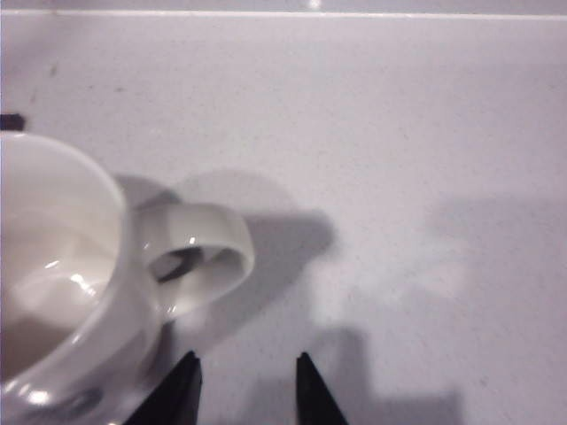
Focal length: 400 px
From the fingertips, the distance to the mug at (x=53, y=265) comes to 141 millimeters.
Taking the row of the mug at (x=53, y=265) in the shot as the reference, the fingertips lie below it.
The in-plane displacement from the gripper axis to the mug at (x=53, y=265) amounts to 104 millimeters to the left and 40 millimeters down.
